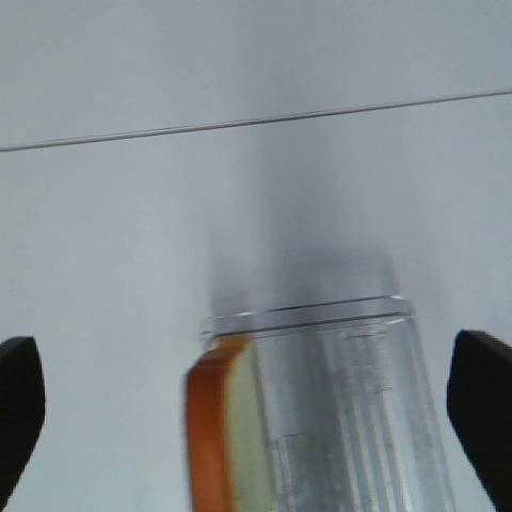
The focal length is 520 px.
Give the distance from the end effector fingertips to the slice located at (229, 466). 0.147 meters.
